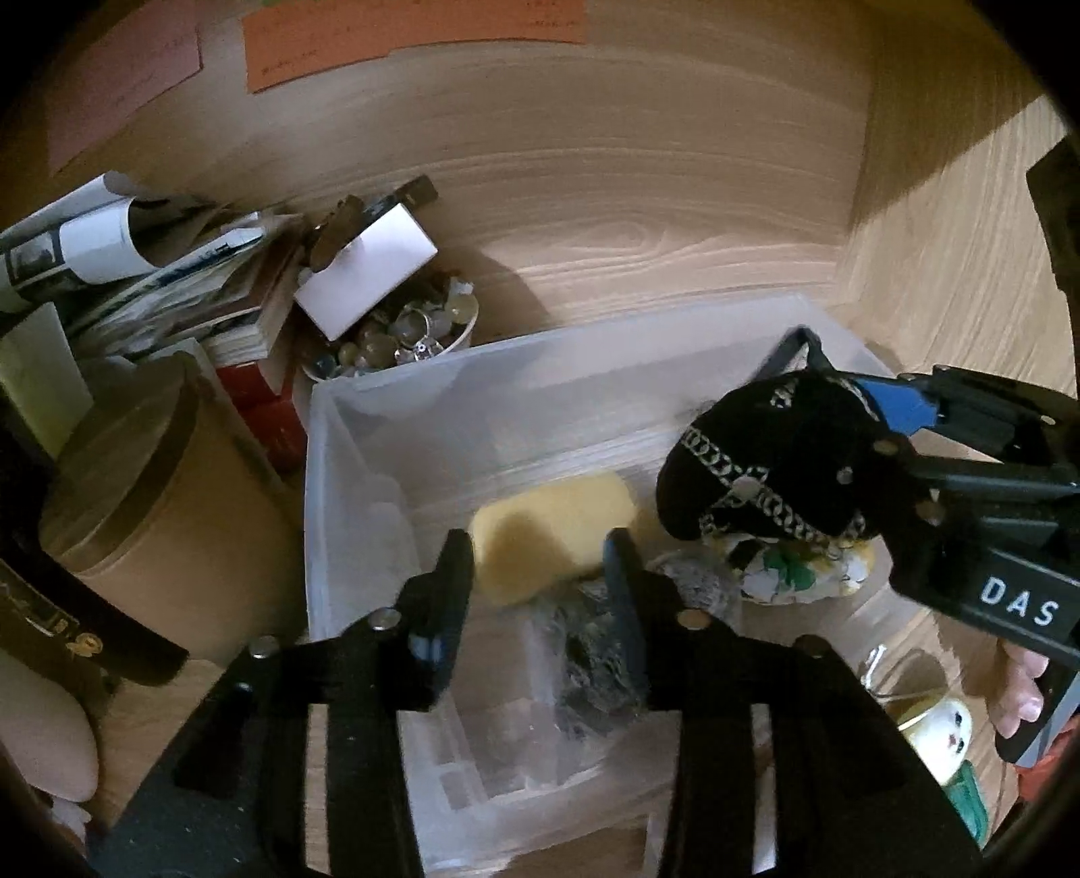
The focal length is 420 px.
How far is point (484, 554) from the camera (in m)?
0.138
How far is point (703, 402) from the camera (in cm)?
23.2
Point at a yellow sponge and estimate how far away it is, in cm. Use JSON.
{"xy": [553, 530], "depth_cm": 14.2}
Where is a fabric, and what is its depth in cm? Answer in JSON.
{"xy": [769, 467], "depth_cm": 11.3}
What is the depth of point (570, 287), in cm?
30.0
